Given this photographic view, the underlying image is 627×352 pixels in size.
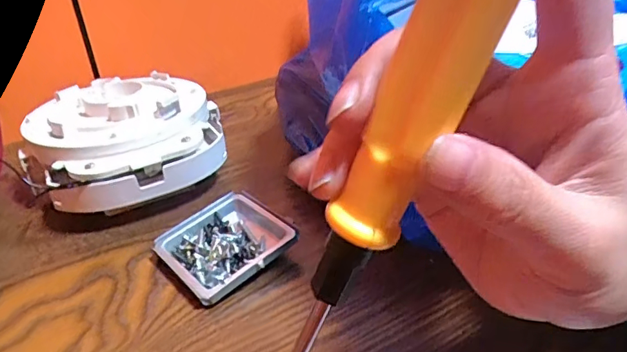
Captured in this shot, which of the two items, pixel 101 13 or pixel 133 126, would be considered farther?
pixel 101 13

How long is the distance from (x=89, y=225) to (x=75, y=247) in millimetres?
22

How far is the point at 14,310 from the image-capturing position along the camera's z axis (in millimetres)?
282

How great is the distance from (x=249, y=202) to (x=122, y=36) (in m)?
0.32

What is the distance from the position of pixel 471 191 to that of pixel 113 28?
0.53 m

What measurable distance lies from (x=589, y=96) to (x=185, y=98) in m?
0.32

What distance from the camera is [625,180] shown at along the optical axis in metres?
0.13

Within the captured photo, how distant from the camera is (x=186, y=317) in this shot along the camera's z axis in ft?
0.89

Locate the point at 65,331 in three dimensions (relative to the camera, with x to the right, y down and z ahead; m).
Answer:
(-0.134, 0.084, 0.267)

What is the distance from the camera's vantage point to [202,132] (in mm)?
371

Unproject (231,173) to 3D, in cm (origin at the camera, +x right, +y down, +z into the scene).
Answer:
(-6.6, -0.2, 39.9)

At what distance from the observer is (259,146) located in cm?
42.9

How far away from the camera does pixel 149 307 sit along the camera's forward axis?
0.28 meters

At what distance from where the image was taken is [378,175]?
118mm

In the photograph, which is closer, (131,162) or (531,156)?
(531,156)

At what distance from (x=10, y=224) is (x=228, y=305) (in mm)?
195

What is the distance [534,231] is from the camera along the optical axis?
0.12 meters

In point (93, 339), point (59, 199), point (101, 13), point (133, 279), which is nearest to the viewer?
point (93, 339)

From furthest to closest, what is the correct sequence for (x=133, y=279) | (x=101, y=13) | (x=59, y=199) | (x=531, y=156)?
1. (x=101, y=13)
2. (x=59, y=199)
3. (x=133, y=279)
4. (x=531, y=156)

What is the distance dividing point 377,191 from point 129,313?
0.680 feet

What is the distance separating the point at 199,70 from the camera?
0.55 metres

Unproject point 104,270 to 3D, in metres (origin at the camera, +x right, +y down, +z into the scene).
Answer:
(-0.130, 0.059, 0.308)

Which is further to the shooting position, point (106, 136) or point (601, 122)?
point (106, 136)
